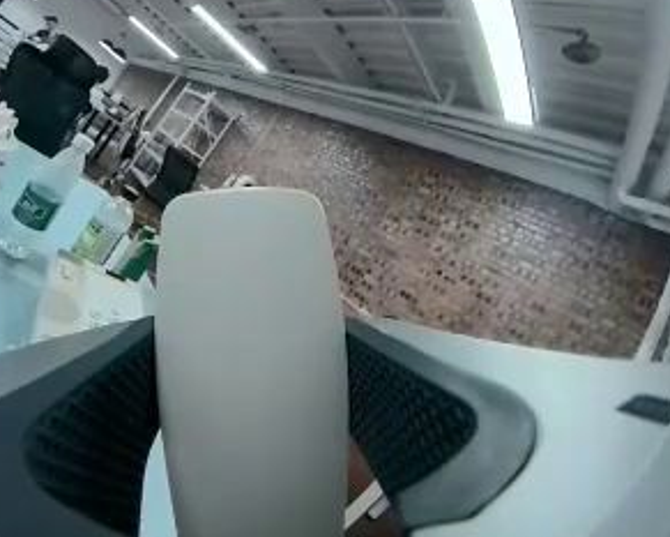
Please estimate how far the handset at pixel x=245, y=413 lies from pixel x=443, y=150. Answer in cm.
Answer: approx. 346 cm
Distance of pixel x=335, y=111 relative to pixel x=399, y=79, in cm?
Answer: approx. 86 cm
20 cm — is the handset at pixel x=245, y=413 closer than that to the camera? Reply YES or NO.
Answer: YES
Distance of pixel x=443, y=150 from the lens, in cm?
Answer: approx. 320 cm
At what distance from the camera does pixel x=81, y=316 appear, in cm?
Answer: approx. 39 cm
